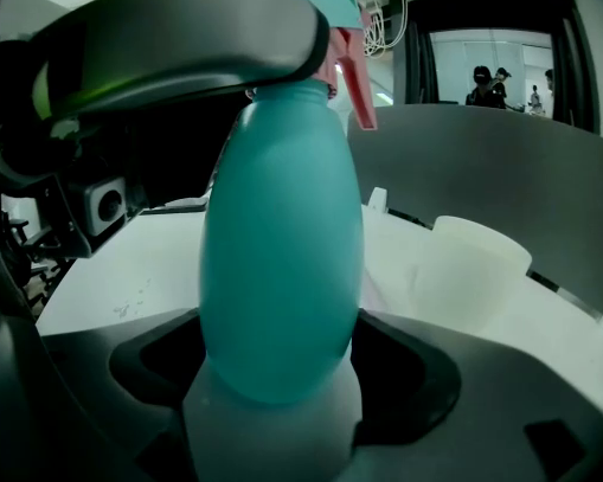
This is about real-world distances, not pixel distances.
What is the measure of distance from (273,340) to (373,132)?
0.473 meters

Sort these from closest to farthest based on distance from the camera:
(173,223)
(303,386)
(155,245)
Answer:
(303,386), (155,245), (173,223)

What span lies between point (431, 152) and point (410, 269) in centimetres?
24.9

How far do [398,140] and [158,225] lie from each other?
1.659 feet

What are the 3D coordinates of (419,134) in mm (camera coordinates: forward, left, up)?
(298, -246, 206)

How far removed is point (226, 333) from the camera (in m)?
0.061

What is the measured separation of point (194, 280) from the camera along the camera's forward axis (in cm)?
15.6

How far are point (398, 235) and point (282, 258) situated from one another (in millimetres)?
311

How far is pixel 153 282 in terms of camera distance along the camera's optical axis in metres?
0.140

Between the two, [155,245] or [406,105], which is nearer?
[155,245]

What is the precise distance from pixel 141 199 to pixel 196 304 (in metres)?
0.094

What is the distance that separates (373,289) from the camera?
0.584 feet

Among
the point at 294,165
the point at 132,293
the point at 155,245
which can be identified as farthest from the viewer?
the point at 155,245

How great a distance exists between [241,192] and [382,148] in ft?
1.428

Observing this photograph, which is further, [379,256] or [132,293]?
[379,256]

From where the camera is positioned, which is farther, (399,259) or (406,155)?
(406,155)

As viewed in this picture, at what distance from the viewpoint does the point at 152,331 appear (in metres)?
0.049

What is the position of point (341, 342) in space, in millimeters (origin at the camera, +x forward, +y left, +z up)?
(72, -18, -43)

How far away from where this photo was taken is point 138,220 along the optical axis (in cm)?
24.9

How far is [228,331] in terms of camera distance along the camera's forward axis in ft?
0.198

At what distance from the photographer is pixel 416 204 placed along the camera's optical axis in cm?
35.1

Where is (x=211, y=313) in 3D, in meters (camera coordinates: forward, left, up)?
(0.062, 0.034, -0.029)

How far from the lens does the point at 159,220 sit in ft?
0.848
